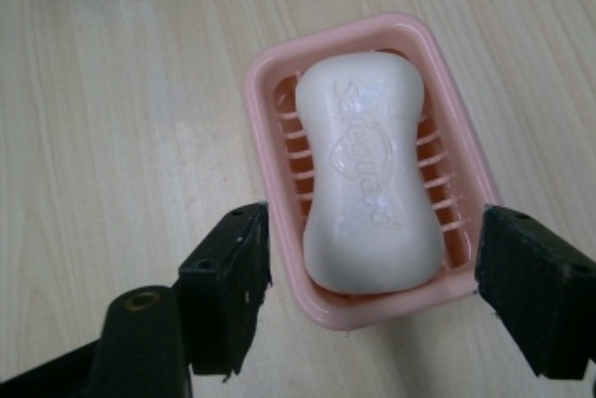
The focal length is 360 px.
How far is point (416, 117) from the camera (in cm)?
13.6
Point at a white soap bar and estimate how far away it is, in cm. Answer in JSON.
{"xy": [369, 171], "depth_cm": 12.7}
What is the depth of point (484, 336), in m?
0.157
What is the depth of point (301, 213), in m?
0.149
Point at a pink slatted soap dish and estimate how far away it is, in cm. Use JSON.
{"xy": [272, 82], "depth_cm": 15.5}
